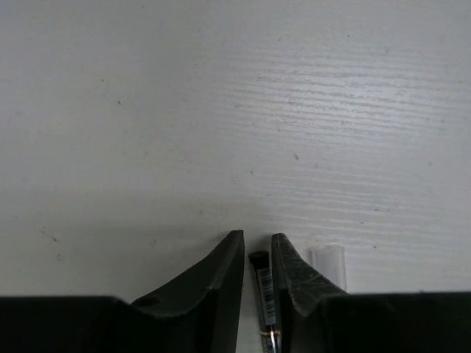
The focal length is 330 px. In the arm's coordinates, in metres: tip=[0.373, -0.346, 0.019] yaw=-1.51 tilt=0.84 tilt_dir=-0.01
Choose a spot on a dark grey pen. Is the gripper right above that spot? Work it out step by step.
Dark grey pen: at (262, 276)
Where the gripper would land: (256, 237)
Offset right in the image: about 0.003 m
Offset up in the image: about -0.017 m
Image right, in the arm's axes = (cos(yaw), sin(yaw)) = (cos(-1.51), sin(-1.51)) = (0.061, -0.998)
Image up, in the arm's axes = (-sin(yaw), cos(yaw)) = (0.998, 0.061)
Move = offset right * image right + offset up * image up = 0.003 * (0.061, -0.998) + (-0.017) * (0.998, 0.061) = (-0.017, -0.004) m
Target = tip + move = (0.373, -0.346) + (-0.017, -0.004) = (0.356, -0.350) m
Distance to move = sqrt((-0.017)^2 + (-0.004)^2) = 0.017 m
Lined up (within 0.02 m)? 0.017 < 0.02, so yes
